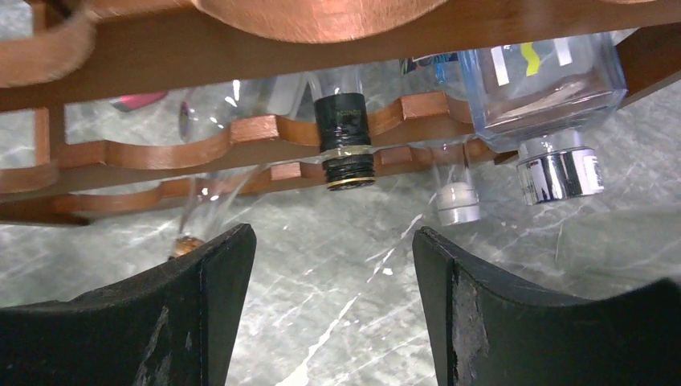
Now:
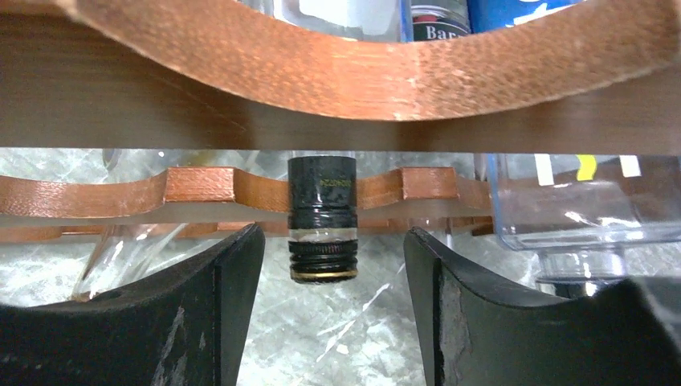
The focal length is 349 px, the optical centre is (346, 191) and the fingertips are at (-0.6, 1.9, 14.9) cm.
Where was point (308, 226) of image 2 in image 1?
[333, 147]
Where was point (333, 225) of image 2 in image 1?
[351, 143]
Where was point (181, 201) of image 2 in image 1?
[242, 142]
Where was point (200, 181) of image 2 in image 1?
[253, 127]
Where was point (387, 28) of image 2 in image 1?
out of view
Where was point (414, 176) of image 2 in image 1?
[411, 101]
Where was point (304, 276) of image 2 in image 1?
[335, 183]
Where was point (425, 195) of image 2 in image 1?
[421, 114]
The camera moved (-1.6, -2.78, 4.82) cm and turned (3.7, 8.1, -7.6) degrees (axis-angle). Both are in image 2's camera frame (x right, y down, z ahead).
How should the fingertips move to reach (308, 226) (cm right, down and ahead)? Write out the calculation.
In image 1: (333, 147)
Lens distortion: small
Without the rotation = (333, 147) rotated by (-3.7, -8.1, 7.6) degrees = (288, 165)
Parallax in y = 165 − 226 = -61 px
Pixels from centre = 165 − 191 = -26 px
Depth = (focal length × move down − pixels from centre × move ahead) / parallax = (349 × (-2.78) − (-26) × 4.82) / (-61) = (-970.22 − (-125.32)) / (-61) = -844.9 / (-61) = 13.9 cm
Right of the camera = (x − centre x) × depth / focal length = (308 − 346) × 13.9 / 349 = -1.5 cm
Down from the camera = (y − centre y) × depth / focal length = (226 − 191) × 13.9 / 349 = 1.4 cm
From the fingertips = (right, down, depth) − fingertips = (-1.5, 1.4, 13.9) − (-0.6, 1.9, 14.9) = (-0.9, -0.5, -1.0) cm
Between the fingers? maybe
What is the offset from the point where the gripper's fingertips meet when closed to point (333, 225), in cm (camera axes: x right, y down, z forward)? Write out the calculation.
In image 1: (351, 143)
Lens distortion: small
Without the rotation = (351, 143) rotated by (-3.7, -8.1, 7.6) degrees = (307, 163)
Parallax in y = 163 − 225 = -62 px
Pixels from centre = 163 − 191 = -28 px
Depth = (focal length × move down − pixels from centre × move ahead) / parallax = (349 × (-2.78) − (-28) × 4.82) / (-62) = (-970.22 − (-134.96)) / (-62) = -835.26 / (-62) = 13.5 cm
Right of the camera = (x − centre x) × depth / focal length = (333 − 346) × 13.5 / 349 = -0.5 cm
Down from the camera = (y − centre y) × depth / focal length = (225 − 191) × 13.5 / 349 = 1.3 cm
From the fingertips = (right, down, depth) − fingertips = (-0.5, 1.3, 13.5) − (-0.6, 1.9, 14.9) = (0.1, -0.6, -1.4) cm
Between the fingers? maybe
